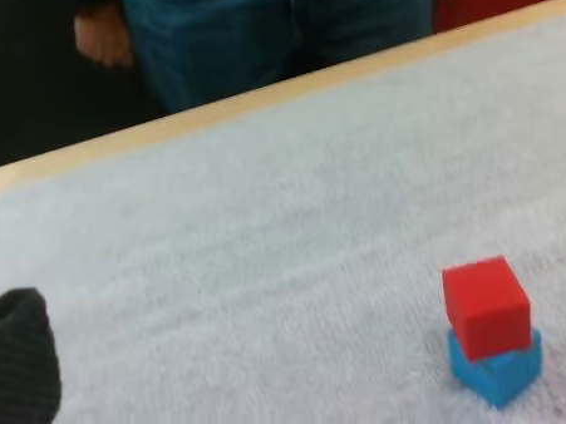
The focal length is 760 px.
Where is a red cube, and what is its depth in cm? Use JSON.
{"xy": [486, 299], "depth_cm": 43.3}
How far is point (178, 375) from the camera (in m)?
0.52
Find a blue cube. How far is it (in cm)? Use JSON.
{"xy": [497, 379], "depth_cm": 44.1}
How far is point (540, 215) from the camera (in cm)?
56.6
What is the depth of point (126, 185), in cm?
70.9
